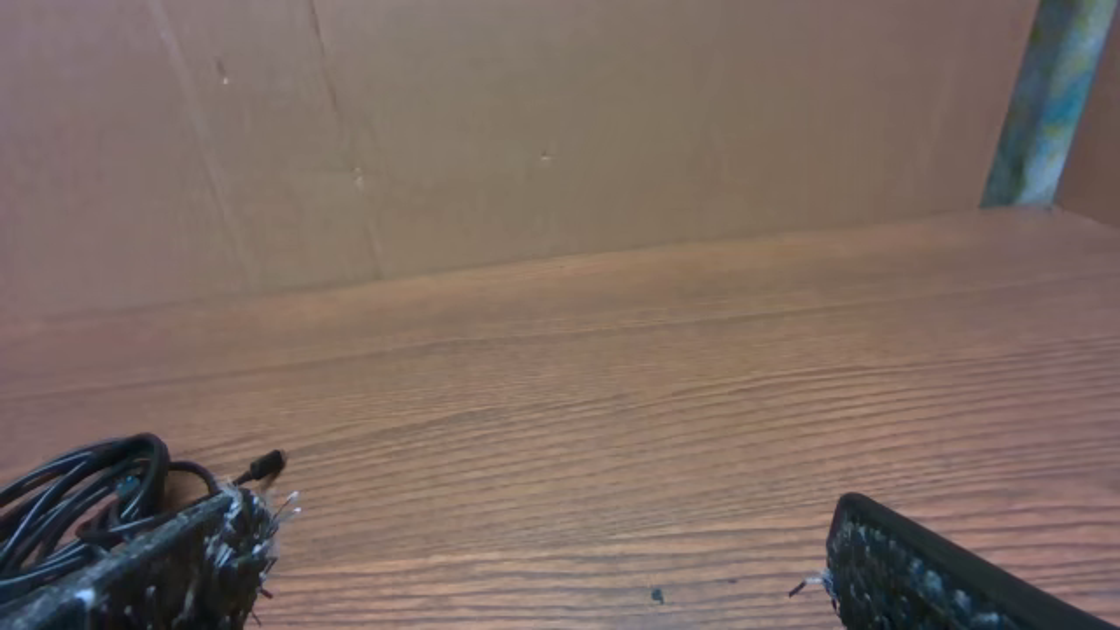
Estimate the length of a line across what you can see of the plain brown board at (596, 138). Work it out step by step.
Actual span ~ 66.0 cm
Opposite edges: (356, 138), (996, 138)
Span in pixels = 996 - 356 = 640 px
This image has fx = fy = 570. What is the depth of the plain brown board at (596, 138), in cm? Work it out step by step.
Distance = focal length * actual span / span in pixels = 570 * 66.0 / 640 = 58.8 cm
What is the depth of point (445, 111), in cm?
55.1
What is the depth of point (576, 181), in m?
0.589
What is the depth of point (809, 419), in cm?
35.7
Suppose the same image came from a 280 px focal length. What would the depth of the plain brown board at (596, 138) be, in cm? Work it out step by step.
Distance = focal length * actual span / span in pixels = 280 * 66.0 / 640 = 28.9 cm
